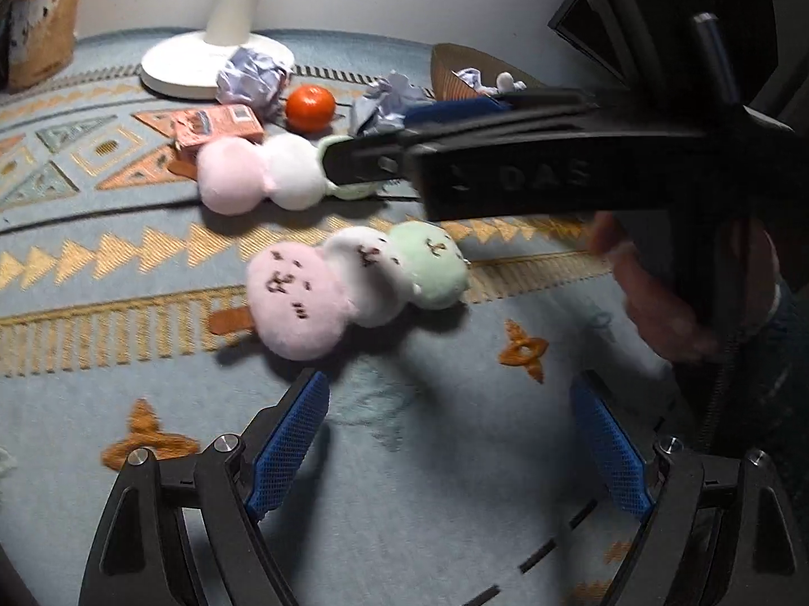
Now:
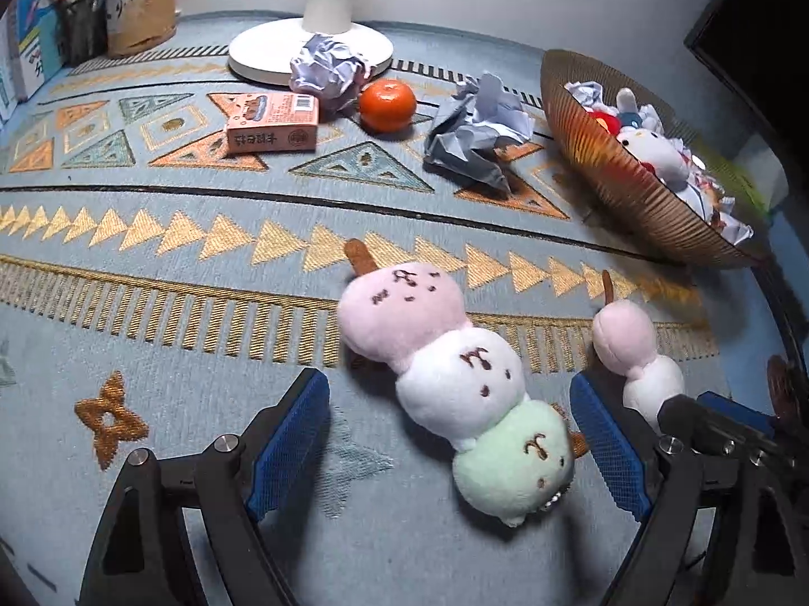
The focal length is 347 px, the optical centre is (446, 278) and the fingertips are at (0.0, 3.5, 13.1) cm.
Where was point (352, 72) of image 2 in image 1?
[276, 80]
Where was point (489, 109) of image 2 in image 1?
[393, 103]
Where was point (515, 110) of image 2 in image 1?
[419, 101]
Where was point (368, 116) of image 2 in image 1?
[297, 119]
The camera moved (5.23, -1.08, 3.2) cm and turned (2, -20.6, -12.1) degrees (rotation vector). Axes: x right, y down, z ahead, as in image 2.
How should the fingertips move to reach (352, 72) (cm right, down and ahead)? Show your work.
Same point in image 1: (276, 80)
Lens distortion: too large to triangulate
Estimated depth ~ 19.7 cm
Right of the camera ~ -6.3 cm
Down from the camera ~ -13.9 cm
From the fingertips = (right, down, depth) - fingertips = (-6.3, -13.9, 19.7) - (0.0, 3.5, 13.1) = (-6.3, -17.4, 6.6) cm
Between the fingers? no
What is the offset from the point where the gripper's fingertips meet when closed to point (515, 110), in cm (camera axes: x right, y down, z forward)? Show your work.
Same point in image 1: (419, 101)
Lens distortion: too large to triangulate
Estimated depth ~ 19.9 cm
Right of the camera ~ 4.4 cm
Down from the camera ~ -10.7 cm
From the fingertips = (right, down, depth) - fingertips = (4.4, -10.7, 19.9) - (0.0, 3.5, 13.1) = (4.4, -14.2, 6.8) cm
Between the fingers? no
